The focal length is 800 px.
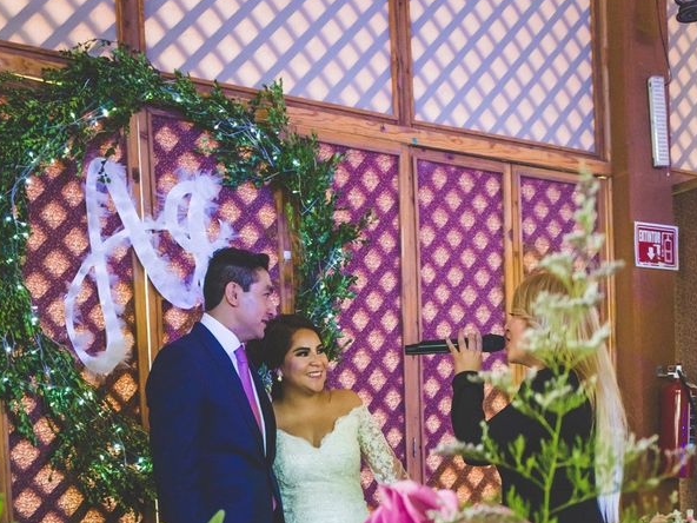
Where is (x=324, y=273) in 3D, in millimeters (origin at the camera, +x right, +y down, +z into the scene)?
(-90, 46, 2962)

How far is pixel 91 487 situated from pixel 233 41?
5.53ft

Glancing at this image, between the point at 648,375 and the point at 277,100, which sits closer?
the point at 277,100

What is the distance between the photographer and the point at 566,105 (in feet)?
13.6

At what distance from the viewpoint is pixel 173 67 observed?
2876mm

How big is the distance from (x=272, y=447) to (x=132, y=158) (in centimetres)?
117

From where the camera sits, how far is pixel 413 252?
347 centimetres

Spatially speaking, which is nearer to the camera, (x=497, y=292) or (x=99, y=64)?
(x=99, y=64)

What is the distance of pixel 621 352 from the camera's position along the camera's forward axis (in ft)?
13.7

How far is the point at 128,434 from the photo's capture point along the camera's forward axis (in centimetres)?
247

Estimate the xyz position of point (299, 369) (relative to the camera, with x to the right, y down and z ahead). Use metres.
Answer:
(-0.15, 0.32, 2.37)

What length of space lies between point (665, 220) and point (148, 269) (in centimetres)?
287

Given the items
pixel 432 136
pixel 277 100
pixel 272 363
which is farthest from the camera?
pixel 432 136

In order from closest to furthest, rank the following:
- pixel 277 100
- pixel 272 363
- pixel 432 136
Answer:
pixel 272 363 < pixel 277 100 < pixel 432 136

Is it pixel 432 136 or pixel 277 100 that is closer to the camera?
pixel 277 100

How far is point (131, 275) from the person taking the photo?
8.89 ft

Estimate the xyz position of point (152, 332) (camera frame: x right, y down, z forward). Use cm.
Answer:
(-67, 24, 272)

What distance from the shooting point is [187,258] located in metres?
2.83

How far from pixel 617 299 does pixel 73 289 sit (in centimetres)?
283

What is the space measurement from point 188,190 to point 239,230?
0.26 metres

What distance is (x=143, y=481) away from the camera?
8.02ft

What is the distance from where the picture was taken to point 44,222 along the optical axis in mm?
2527

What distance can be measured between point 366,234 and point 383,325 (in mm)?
393
